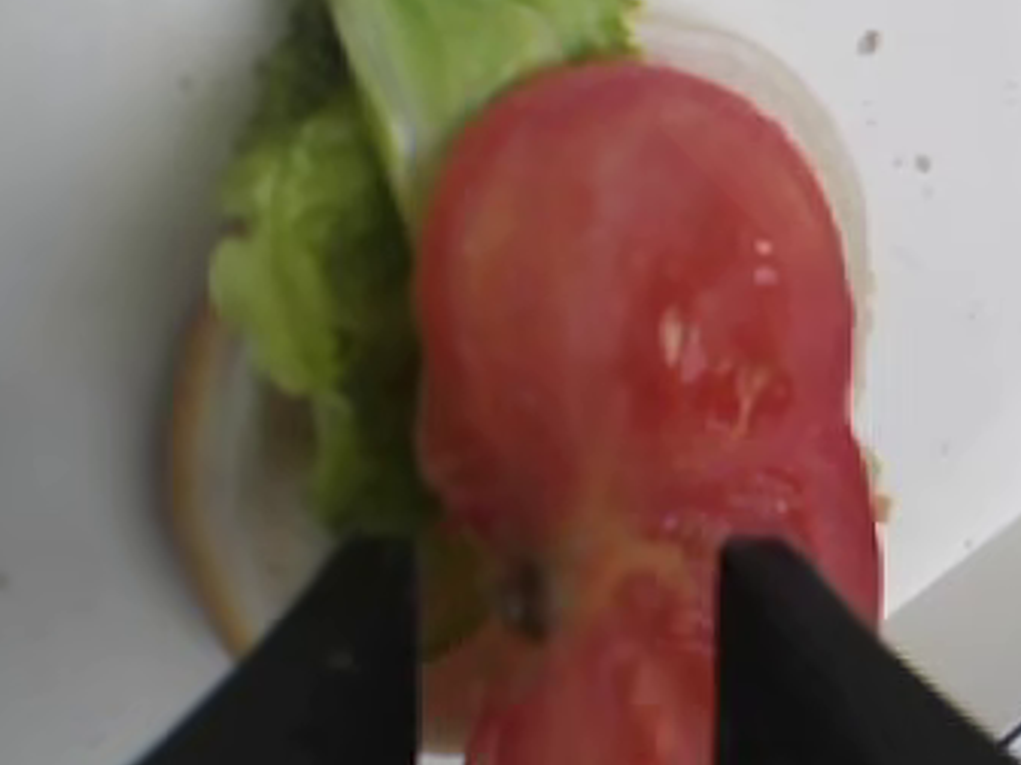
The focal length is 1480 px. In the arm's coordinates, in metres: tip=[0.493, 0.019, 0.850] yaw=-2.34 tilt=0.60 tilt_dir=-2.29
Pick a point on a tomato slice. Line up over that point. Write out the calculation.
Tomato slice: at (633, 411)
Spot straight below the gripper: (467, 566)
Offset right in the picture ≈ 0.012 m
Offset up in the picture ≈ 0.015 m
Picture right, in the arm's axes = (cos(yaw), sin(yaw)) = (cos(-2.34), sin(-2.34)) = (-0.696, -0.718)
Picture up, in the arm's axes = (-sin(yaw), cos(yaw)) = (0.718, -0.696)
Move = offset right × picture right + offset up × picture up = 0.012 × (-0.696, -0.718) + 0.015 × (0.718, -0.696) = (0.002, -0.019) m
Target = tip + move = (0.493, 0.019) + (0.002, -0.019) = (0.495, 0.000) m
Distance to move = √(0.002² + (-0.019)²) = 0.019 m
Lined up to begin with (within 0.02 m)? 0.019 < 0.02, so yes
